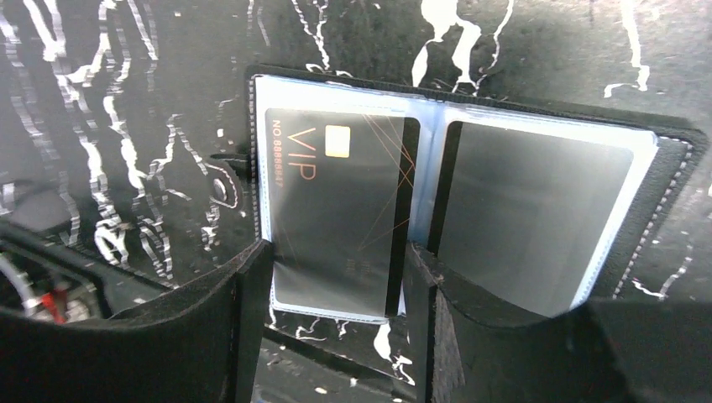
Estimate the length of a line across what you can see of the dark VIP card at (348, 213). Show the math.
Actual size ≈ 5.2 cm
Opposite edges: (269, 208), (408, 218)
Size in pixels = √((408 − 269)² + (218 − 208)²) = 139 px
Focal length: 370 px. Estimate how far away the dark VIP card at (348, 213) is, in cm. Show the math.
Depth = focal length × actual size ÷ size in pixels = 370 × 5.2 ÷ 139 = 13.8 cm
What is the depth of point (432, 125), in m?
0.120
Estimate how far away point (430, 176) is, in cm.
12.7
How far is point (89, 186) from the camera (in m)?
0.232
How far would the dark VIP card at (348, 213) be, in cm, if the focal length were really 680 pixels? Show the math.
Depth = focal length × actual size ÷ size in pixels = 680 × 5.2 ÷ 139 = 25.4 cm
